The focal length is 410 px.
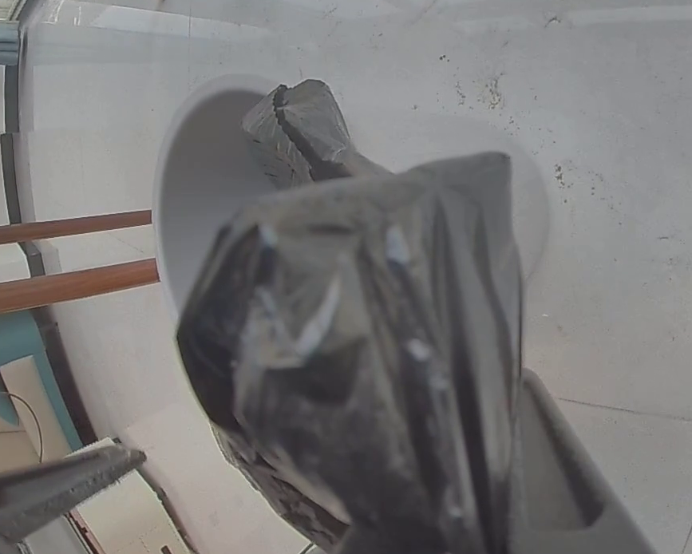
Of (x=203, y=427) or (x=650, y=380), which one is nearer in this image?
(x=650, y=380)

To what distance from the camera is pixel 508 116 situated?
0.332 meters

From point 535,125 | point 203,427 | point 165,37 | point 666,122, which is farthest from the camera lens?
point 203,427

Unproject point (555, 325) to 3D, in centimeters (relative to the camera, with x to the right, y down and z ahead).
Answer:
(19.4, 5.5, 37.1)

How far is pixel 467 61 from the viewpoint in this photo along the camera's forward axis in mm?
340

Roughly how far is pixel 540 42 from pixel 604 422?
1.248 feet

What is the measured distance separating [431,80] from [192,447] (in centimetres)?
114.9

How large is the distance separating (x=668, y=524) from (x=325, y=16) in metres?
0.711

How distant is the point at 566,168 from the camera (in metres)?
0.312

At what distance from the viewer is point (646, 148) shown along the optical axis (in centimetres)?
25.9

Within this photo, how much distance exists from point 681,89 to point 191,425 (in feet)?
3.993

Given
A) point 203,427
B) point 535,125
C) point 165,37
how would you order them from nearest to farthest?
point 535,125, point 165,37, point 203,427

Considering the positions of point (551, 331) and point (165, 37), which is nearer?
point (551, 331)

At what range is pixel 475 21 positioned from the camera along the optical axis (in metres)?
0.321

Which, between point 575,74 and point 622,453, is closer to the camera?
point 575,74

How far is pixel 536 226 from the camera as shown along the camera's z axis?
34.9 centimetres

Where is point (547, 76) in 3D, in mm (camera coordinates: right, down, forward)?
(166, -168, 294)

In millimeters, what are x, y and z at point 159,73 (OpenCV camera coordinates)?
(-382, -357, 748)

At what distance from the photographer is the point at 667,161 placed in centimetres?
25.1

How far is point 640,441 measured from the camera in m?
0.350

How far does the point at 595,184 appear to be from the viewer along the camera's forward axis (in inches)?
11.78

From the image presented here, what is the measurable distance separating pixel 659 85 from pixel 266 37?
49.2cm

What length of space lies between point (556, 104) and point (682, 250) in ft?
0.552
